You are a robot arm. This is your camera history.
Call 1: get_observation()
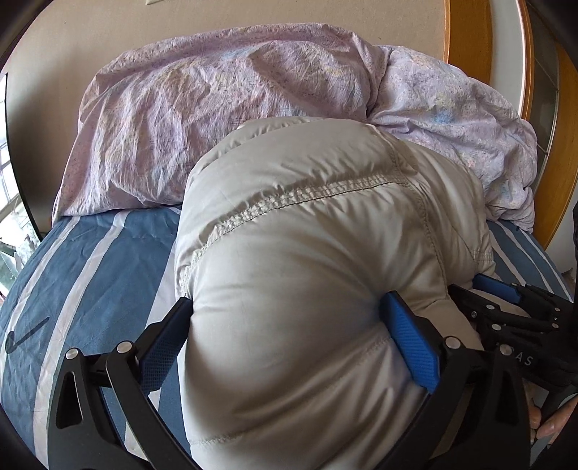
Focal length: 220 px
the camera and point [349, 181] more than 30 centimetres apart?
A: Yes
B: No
B
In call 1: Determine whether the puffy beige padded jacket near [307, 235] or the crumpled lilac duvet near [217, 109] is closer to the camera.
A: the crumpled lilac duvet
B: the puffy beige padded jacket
B
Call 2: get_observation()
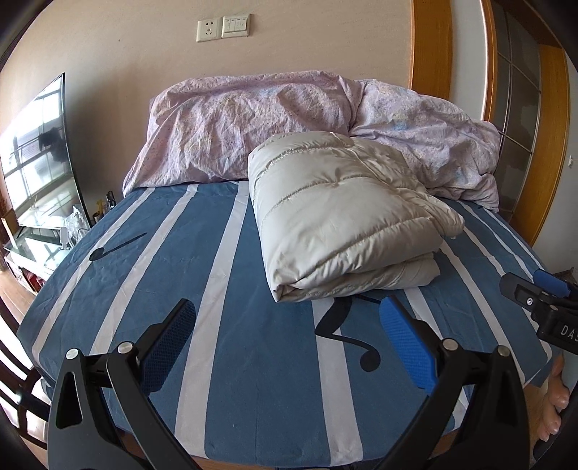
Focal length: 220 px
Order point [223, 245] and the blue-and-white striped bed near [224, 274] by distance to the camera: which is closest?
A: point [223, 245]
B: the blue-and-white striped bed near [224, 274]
B
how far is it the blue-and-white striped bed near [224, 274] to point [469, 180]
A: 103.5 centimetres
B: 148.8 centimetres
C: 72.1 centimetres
C
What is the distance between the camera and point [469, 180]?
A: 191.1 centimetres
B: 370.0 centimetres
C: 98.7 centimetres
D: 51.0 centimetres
D
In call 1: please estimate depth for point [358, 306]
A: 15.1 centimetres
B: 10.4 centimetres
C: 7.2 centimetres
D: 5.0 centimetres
B
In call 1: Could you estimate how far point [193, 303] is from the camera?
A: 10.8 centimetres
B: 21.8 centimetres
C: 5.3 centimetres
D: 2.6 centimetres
A
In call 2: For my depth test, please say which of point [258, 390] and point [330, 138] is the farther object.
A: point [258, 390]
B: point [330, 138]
B
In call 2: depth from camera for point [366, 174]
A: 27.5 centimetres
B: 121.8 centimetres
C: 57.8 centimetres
A
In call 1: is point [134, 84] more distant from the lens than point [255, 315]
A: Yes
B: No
A
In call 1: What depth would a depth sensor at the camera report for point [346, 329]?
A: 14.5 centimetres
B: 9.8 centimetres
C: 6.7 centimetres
B
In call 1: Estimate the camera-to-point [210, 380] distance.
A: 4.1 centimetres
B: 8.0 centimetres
B
